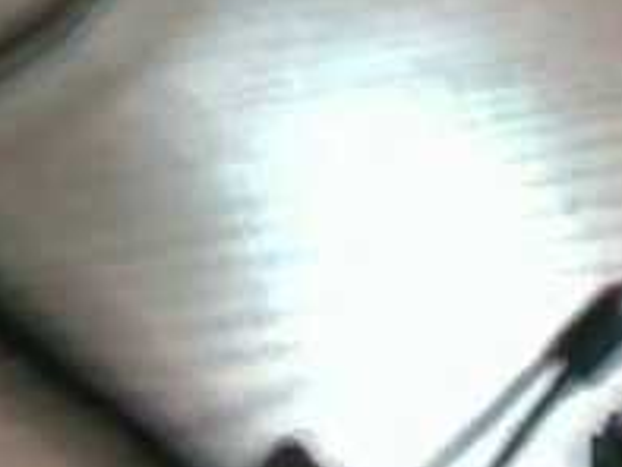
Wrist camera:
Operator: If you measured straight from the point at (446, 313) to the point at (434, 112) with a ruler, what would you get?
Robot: From the point at (446, 313) to the point at (434, 112) it is 2.1 inches.
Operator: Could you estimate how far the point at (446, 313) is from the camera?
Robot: From the lens, the point at (446, 313) is about 9.6 inches away.
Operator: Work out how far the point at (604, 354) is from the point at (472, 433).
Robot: The real-world distance between the point at (604, 354) and the point at (472, 433) is approximately 1.6 inches.
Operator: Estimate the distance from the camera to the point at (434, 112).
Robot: In camera coordinates, the point at (434, 112) has a depth of 8.4 inches.
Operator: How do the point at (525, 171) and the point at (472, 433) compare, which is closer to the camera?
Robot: Between the point at (525, 171) and the point at (472, 433), the one that comes first in depth is the point at (525, 171).
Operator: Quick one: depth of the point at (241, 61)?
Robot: The estimated depth of the point at (241, 61) from the camera is 8.1 inches.
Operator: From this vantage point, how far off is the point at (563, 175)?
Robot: The camera is separated from the point at (563, 175) by 8.9 inches.
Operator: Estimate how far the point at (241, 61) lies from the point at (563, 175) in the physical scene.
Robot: The vector from the point at (563, 175) to the point at (241, 61) has a length of 3.0 inches.
